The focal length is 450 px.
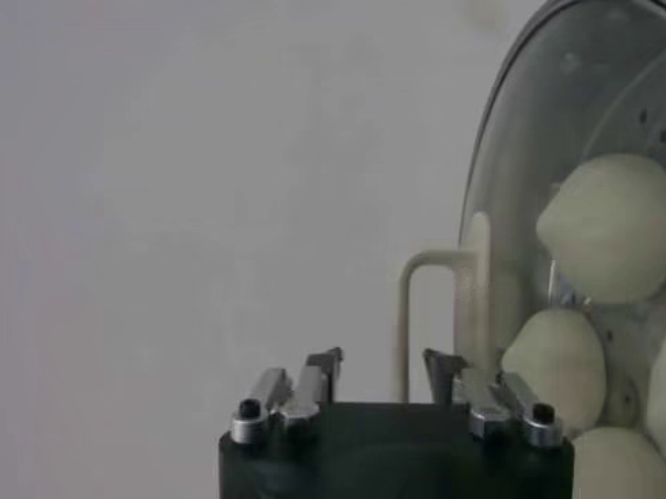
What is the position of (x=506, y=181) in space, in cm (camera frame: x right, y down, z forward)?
(11.7, -4.6, 29.3)

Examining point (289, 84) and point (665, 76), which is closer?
point (665, 76)

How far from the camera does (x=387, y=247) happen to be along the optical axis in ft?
1.749

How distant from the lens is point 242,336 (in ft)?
1.774

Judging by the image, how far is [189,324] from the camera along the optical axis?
54.6cm

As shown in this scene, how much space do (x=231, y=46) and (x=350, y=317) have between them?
363 millimetres

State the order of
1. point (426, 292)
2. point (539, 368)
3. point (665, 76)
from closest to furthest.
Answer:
point (665, 76) → point (539, 368) → point (426, 292)

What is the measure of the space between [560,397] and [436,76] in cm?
41.7

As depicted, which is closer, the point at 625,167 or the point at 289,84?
the point at 625,167

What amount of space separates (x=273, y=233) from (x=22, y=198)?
12.05 inches

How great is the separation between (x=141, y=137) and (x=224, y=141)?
101mm

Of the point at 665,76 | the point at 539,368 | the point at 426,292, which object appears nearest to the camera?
the point at 665,76

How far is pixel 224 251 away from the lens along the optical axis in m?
0.547

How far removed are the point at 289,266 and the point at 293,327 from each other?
73 mm

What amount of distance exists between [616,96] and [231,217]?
0.422 meters

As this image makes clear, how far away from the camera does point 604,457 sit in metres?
0.207

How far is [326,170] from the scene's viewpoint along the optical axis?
0.543m

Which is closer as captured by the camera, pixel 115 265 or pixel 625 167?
pixel 625 167

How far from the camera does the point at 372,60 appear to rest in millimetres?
547

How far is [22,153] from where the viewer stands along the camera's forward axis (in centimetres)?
56.6

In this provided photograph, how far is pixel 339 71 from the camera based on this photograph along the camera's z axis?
0.549m

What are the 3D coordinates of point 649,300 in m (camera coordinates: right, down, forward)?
(0.169, 0.027, 0.224)

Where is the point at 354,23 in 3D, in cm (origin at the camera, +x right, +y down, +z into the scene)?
(2.8, -28.0, 55.1)
